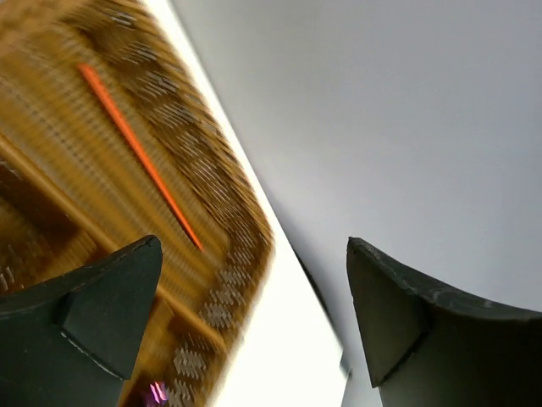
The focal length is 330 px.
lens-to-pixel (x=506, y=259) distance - 39.8 centimetres
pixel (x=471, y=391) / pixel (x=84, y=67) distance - 27.4 centimetres
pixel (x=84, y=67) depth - 23.3 centimetres
